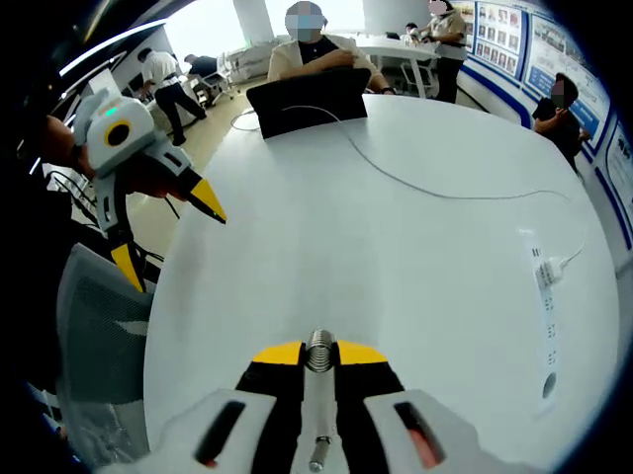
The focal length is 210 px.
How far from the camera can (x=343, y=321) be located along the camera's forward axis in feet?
0.657

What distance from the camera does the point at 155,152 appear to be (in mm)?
146

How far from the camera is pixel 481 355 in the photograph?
154mm

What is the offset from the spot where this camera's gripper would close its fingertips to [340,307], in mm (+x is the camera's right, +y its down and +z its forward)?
(17, 3, 82)

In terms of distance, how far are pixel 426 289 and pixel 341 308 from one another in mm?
95

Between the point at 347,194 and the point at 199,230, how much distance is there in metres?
0.232

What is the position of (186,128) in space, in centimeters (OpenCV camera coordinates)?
(-210.8, -183.3, 240.0)

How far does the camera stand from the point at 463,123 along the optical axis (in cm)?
35.3

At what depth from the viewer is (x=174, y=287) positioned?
0.243m

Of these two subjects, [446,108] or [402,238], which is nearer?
[402,238]

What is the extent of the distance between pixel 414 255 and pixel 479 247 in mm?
98

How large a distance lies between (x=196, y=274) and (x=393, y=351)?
262mm

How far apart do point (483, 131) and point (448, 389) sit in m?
0.539

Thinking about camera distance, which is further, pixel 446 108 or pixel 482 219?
pixel 446 108

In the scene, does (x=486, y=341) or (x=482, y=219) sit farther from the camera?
(x=482, y=219)

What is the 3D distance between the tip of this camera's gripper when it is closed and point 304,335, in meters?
0.082

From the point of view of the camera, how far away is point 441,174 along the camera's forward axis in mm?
278

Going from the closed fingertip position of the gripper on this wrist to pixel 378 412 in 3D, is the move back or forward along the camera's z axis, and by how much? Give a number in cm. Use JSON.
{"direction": "back", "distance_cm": 7.9}

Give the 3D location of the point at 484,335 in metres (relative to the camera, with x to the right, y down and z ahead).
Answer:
(0.184, 0.102, 0.164)

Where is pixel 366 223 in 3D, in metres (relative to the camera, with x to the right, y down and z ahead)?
(0.057, -0.026, 0.252)

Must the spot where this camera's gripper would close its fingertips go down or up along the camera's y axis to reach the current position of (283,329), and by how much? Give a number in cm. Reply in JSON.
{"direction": "down", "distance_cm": 2.7}

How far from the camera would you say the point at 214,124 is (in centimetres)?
216.3

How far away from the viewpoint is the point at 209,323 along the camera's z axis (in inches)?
8.43

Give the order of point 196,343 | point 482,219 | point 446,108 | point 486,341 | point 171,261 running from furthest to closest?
point 446,108 > point 171,261 > point 482,219 > point 196,343 > point 486,341

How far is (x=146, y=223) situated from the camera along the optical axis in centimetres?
142.7

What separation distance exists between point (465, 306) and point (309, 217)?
221mm

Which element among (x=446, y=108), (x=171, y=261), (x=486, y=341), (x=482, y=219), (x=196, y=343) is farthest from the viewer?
(x=446, y=108)
